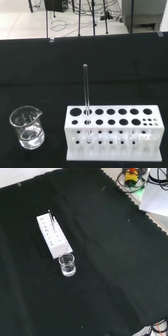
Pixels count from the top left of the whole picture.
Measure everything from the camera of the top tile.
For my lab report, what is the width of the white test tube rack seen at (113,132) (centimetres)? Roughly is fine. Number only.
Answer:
13
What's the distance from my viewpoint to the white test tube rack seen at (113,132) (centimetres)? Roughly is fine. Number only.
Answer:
50
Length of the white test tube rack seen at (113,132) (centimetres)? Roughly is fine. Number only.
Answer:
23
